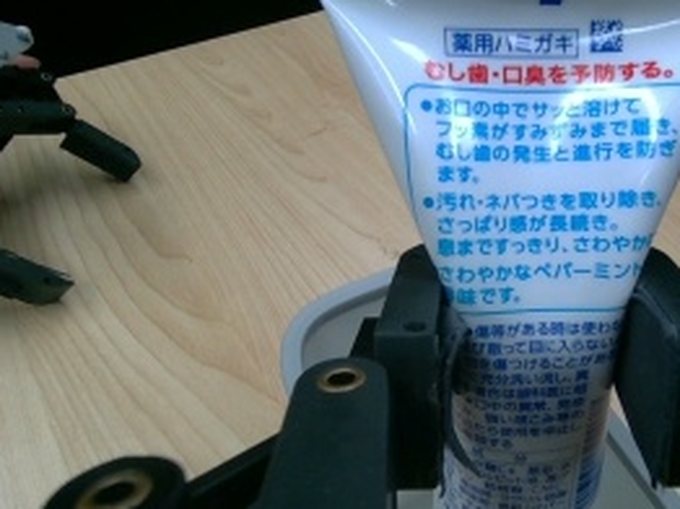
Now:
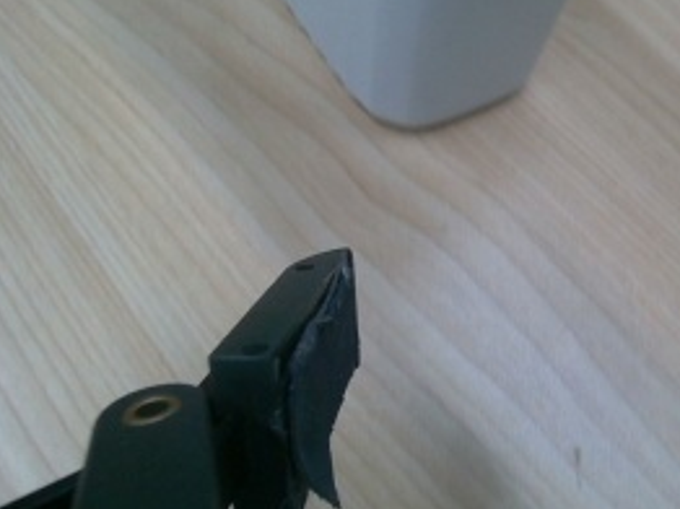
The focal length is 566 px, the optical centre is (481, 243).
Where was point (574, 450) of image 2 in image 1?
out of view
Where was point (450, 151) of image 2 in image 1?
out of view
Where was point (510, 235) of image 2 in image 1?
out of view
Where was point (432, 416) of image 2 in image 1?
out of view
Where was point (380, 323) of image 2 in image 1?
out of view
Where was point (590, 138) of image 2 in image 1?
out of view
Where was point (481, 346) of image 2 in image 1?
out of view
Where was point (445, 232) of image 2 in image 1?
out of view
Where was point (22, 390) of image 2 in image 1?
out of view
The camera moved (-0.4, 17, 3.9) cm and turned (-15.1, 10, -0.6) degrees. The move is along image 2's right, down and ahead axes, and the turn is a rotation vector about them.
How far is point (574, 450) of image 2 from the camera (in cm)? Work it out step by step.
In image 1: out of view, so can't triangulate
Depth by eye ≈ 15.6 cm
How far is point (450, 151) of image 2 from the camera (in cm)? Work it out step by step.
In image 1: out of view, so can't triangulate
Depth by eye ≈ 18.8 cm
